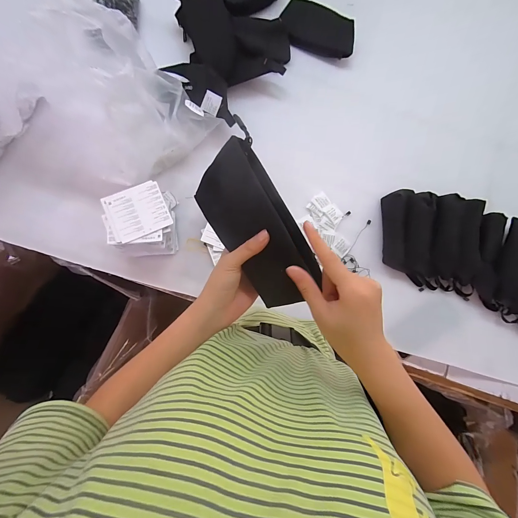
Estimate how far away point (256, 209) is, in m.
0.283
